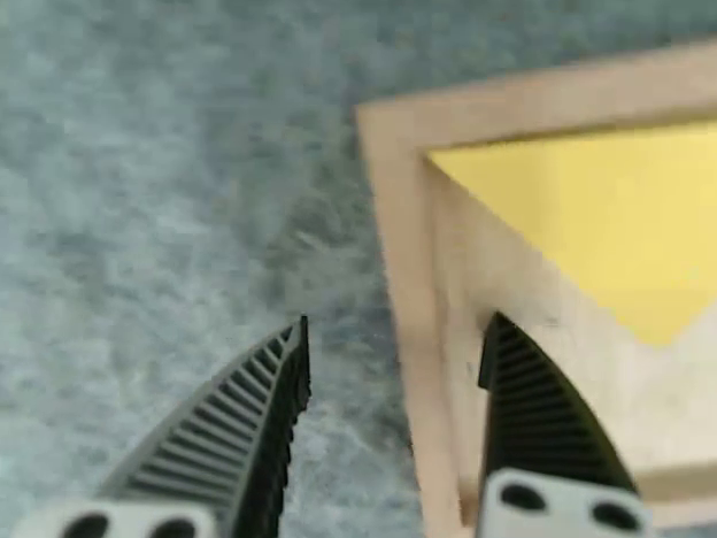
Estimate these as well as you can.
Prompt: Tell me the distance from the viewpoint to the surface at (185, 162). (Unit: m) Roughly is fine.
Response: 0.11

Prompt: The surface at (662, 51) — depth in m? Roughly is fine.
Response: 0.10

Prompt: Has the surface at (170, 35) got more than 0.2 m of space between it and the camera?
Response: No.

